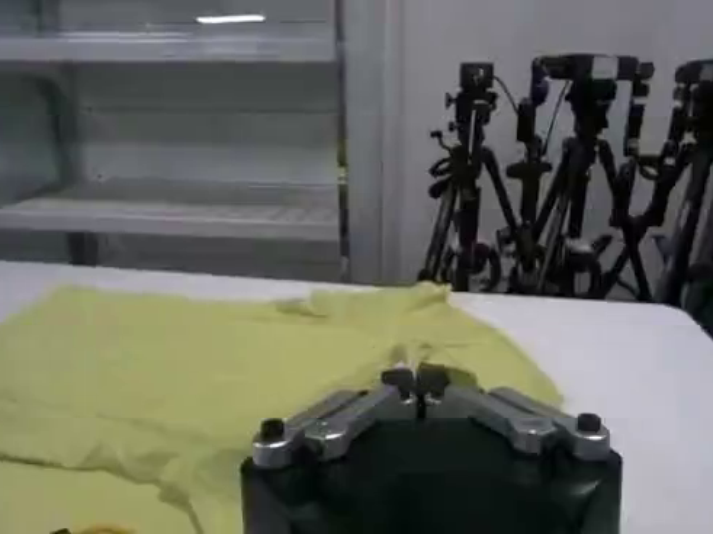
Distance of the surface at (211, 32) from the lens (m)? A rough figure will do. 1.35 m from the camera.
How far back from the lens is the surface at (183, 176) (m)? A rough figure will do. Depth: 1.49 m.
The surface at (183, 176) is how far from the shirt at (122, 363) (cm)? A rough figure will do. Roughly 116 cm in a straight line.
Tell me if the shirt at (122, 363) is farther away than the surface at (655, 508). Yes
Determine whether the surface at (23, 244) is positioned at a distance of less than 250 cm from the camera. Yes
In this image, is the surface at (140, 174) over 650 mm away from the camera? Yes
